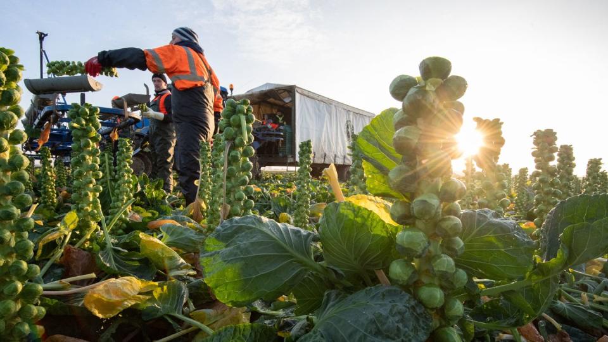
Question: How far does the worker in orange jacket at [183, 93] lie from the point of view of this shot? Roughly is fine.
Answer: I'd estimate 392cm.

